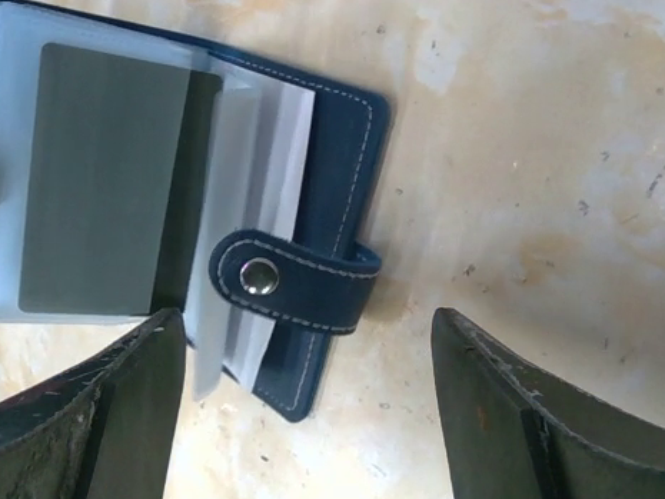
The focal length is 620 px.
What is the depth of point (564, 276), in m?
0.142
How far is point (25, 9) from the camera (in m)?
0.167
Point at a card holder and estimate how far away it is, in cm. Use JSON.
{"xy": [326, 268], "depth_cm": 15.7}
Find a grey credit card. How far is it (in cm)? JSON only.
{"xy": [125, 106], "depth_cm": 18.0}
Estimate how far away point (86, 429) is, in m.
0.084
